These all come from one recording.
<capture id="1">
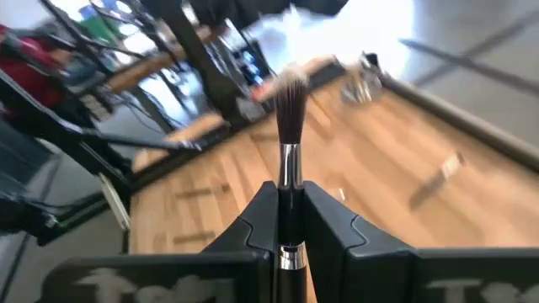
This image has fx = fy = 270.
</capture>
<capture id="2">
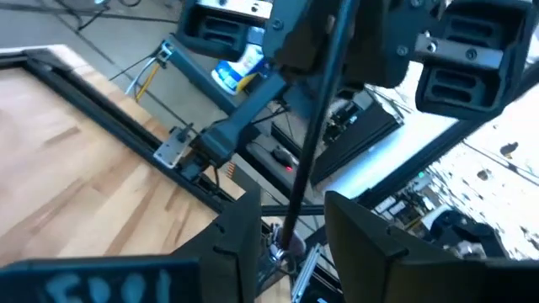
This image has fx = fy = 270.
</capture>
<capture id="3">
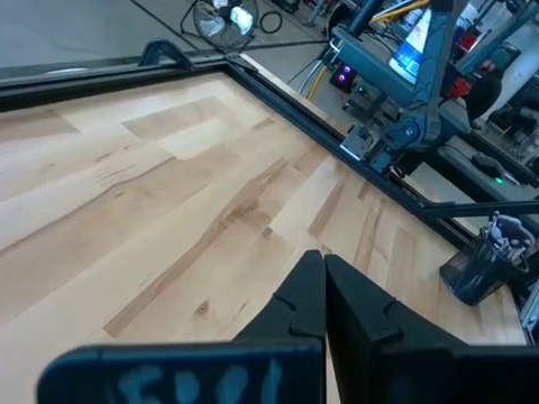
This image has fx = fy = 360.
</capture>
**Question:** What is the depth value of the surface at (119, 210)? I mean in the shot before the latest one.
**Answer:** approx. 18 in

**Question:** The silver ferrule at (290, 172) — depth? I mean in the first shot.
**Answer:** approx. 4 in

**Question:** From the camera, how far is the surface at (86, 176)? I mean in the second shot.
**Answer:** approx. 17 in

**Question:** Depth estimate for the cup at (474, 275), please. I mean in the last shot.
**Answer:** approx. 22 in

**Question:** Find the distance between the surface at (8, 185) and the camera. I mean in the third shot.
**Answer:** approx. 13 in

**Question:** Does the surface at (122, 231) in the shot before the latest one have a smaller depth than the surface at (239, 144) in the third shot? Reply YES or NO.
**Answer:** YES

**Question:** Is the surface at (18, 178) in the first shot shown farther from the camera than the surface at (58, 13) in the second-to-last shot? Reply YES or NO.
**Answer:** YES

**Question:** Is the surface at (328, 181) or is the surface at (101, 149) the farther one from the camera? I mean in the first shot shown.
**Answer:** the surface at (101, 149)

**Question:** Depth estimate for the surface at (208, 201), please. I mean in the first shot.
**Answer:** approx. 25 in

